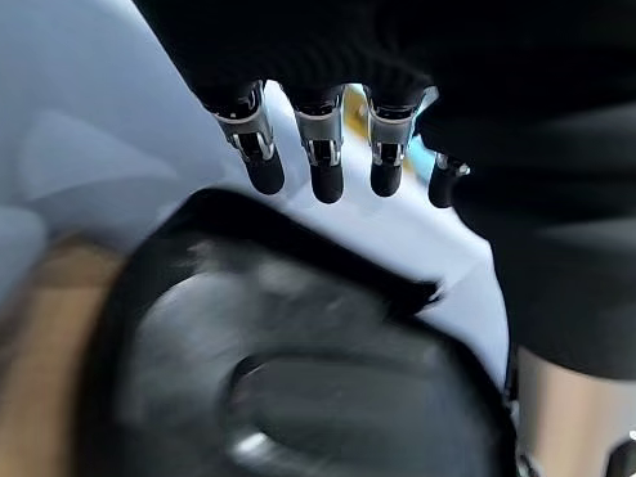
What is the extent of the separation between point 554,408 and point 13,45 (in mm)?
258

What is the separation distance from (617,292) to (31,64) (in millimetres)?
255

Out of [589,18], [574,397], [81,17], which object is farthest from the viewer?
[81,17]

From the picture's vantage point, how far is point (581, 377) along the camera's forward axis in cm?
6.5

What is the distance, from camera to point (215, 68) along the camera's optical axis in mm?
84

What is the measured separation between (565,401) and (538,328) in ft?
0.054

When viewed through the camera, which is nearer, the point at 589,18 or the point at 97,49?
the point at 589,18

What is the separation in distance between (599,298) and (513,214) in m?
0.018

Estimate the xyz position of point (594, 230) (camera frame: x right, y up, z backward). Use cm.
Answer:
(3.7, 0.1, -5.2)

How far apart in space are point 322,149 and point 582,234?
0.427 ft

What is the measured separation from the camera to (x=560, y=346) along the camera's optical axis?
0.065 meters

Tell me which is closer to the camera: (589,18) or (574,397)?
(589,18)

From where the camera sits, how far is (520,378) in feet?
0.250

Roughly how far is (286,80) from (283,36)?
0.012 m

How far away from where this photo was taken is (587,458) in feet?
0.234

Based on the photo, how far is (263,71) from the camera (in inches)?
3.22

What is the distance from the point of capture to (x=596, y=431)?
0.222ft

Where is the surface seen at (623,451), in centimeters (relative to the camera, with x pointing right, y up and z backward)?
(5.8, -4.0, -6.8)

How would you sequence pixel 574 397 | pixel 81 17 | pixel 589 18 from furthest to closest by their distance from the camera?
pixel 81 17, pixel 574 397, pixel 589 18

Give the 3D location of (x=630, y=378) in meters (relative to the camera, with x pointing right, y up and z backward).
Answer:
(0.051, -0.023, -0.060)

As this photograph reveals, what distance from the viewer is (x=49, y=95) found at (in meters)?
0.223

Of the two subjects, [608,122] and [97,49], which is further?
[97,49]

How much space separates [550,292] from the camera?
61mm
